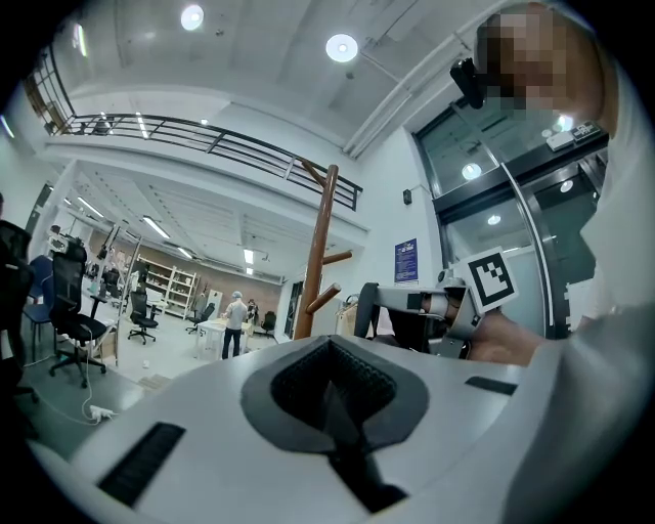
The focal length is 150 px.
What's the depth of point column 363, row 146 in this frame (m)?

Around 2.94 m.

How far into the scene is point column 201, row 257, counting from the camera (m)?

Around 5.01 m.

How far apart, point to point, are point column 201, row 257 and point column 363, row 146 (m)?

Around 6.51 m.

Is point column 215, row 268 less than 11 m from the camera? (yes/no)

Yes.

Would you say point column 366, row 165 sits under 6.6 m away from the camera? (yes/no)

Yes.

